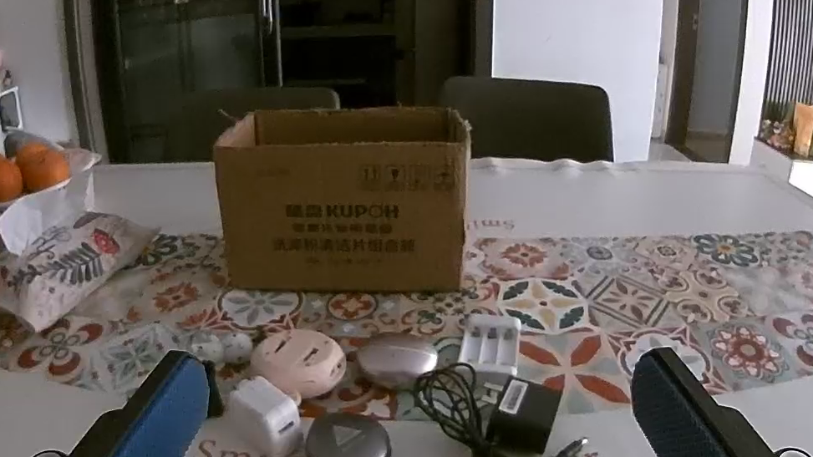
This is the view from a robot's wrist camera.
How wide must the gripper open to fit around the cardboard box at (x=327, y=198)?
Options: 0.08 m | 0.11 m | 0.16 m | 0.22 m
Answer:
0.22 m
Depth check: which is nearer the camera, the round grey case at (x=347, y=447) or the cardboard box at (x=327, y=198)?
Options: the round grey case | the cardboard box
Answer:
the round grey case
